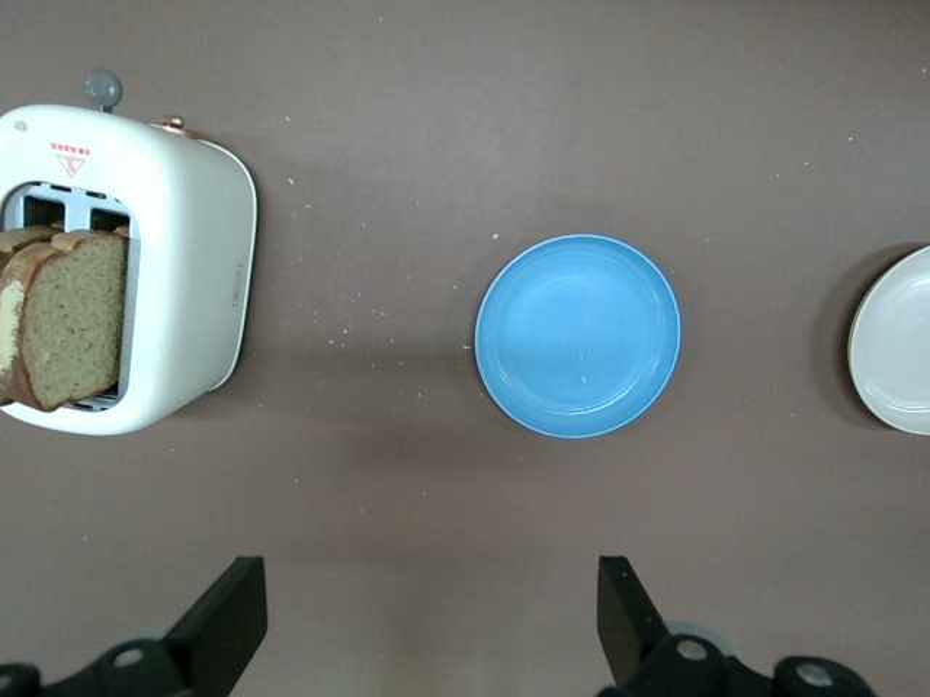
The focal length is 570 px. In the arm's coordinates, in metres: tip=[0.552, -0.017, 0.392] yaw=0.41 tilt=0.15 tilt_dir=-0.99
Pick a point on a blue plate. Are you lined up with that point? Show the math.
Blue plate: at (579, 323)
Spot straight below the gripper: (447, 322)
Error right in the picture: about 0.128 m
Error up in the picture: about -0.003 m
Picture right, in the arm's axes = (cos(yaw), sin(yaw)) = (cos(0.41), sin(0.41)) = (0.917, 0.399)
Picture up, in the arm's axes = (-sin(yaw), cos(yaw)) = (-0.399, 0.917)
Move = error right * picture right + error up * picture up = 0.128 * (0.917, 0.399) + (-0.003) * (-0.399, 0.917) = (0.119, 0.048) m
Goal = tip + move = (0.552, -0.017) + (0.119, 0.048) = (0.671, 0.031) m
Distance to move = sqrt(0.119^2 + 0.048^2) = 0.128 m
Lined up (within 0.02 m)? 0.128 >= 0.02, so no
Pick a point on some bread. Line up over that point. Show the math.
Bread: at (63, 286)
Spot straight below the gripper: (447, 322)
Error right in the picture: about -0.224 m
Error up in the picture: about 0.066 m
Picture right, in the arm's axes = (cos(yaw), sin(yaw)) = (cos(0.41), sin(0.41)) = (0.917, 0.399)
Picture up, in the arm's axes = (-sin(yaw), cos(yaw)) = (-0.399, 0.917)
Move = error right * picture right + error up * picture up = -0.224 * (0.917, 0.399) + 0.066 * (-0.399, 0.917) = (-0.232, -0.029) m
Goal = tip + move = (0.552, -0.017) + (-0.232, -0.029) = (0.320, -0.046) m
Distance to move = sqrt((-0.232)^2 + (-0.029)^2) = 0.234 m
Lined up before the move (within 0.02 m)? 0.234 >= 0.02, so no
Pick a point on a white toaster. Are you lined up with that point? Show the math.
White toaster: at (85, 167)
Spot straight below the gripper: (447, 322)
Error right in the picture: about -0.228 m
Error up in the picture: about 0.137 m
Picture right, in the arm's axes = (cos(yaw), sin(yaw)) = (cos(0.41), sin(0.41)) = (0.917, 0.399)
Picture up, in the arm's axes = (-sin(yaw), cos(yaw)) = (-0.399, 0.917)
Move = error right * picture right + error up * picture up = -0.228 * (0.917, 0.399) + 0.137 * (-0.399, 0.917) = (-0.264, 0.035) m
Goal = tip + move = (0.552, -0.017) + (-0.264, 0.035) = (0.288, 0.018) m
Distance to move = sqrt((-0.264)^2 + 0.035^2) = 0.266 m
Lined up (within 0.02 m)? 0.266 >= 0.02, so no
